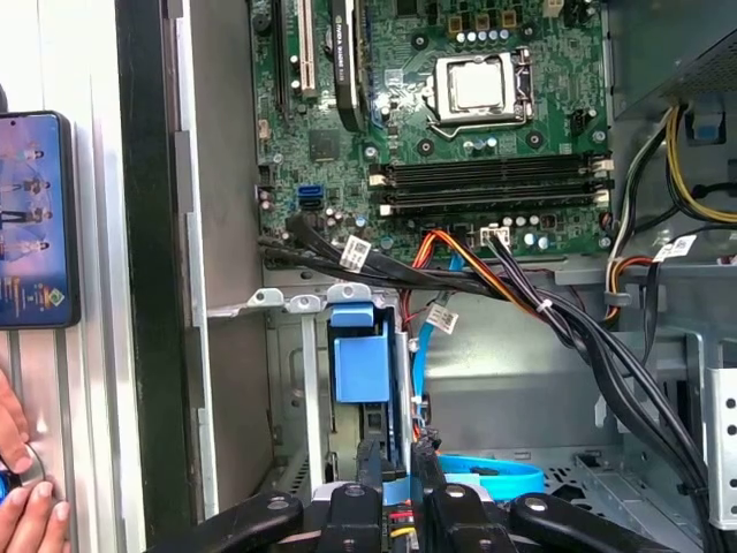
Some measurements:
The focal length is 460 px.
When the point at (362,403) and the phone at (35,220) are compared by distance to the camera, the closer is the point at (362,403).
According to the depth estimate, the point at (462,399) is 33.7 cm from the camera.
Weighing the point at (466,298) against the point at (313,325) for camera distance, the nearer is the point at (313,325).
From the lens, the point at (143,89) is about 17.0 cm away.
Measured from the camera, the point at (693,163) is 31.7 cm away.
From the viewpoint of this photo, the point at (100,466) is 36.1 cm away.
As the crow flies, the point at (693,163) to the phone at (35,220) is 48.8 cm.
